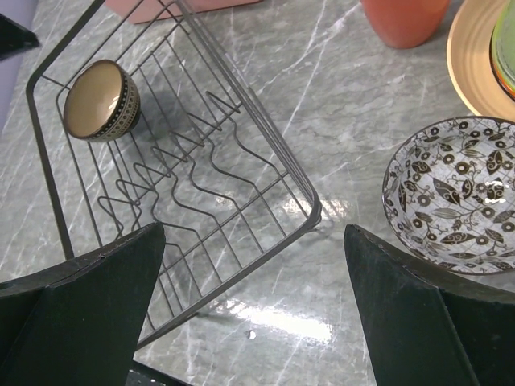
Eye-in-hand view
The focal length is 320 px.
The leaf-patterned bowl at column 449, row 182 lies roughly 21 centimeters from the fingertips.
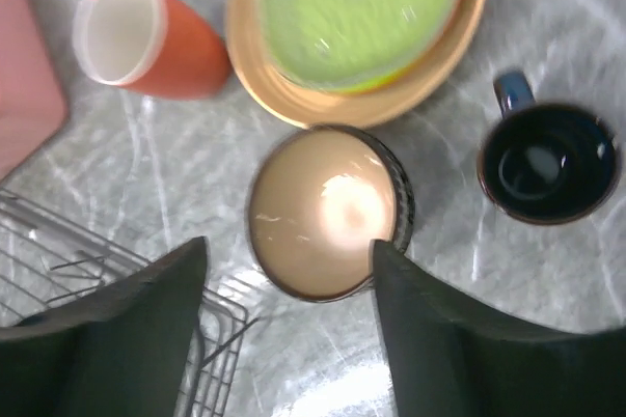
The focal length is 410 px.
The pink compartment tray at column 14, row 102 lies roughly 39 centimeters from the fingertips.
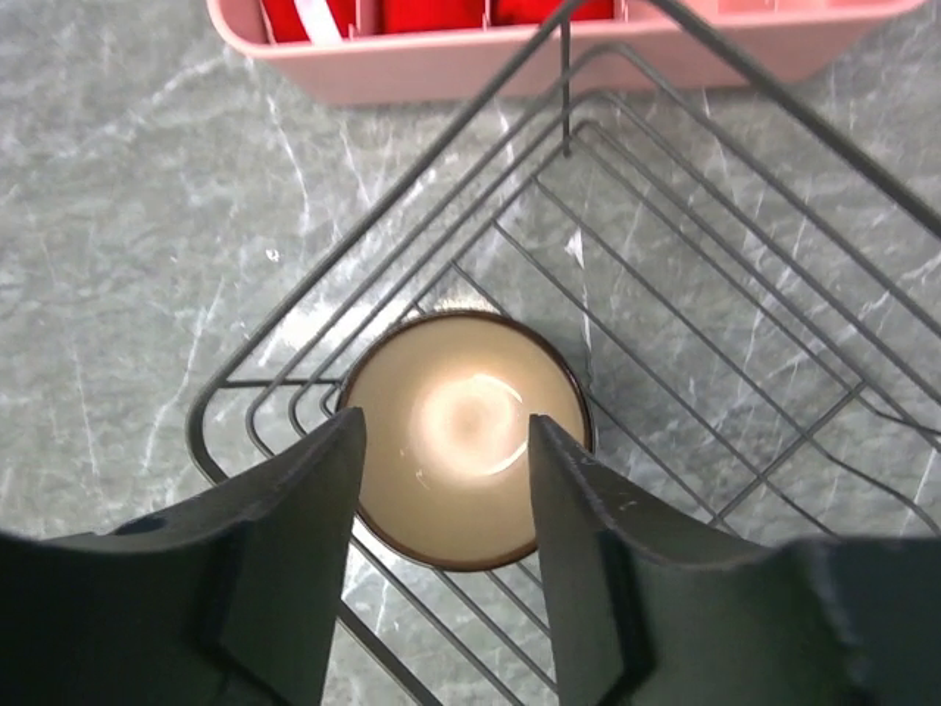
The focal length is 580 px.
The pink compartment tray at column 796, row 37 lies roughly 23 centimeters from the fingertips.
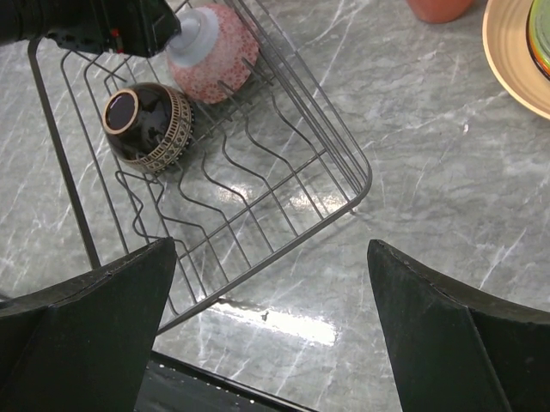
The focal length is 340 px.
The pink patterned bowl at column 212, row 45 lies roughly 28 centimeters from the fingertips.
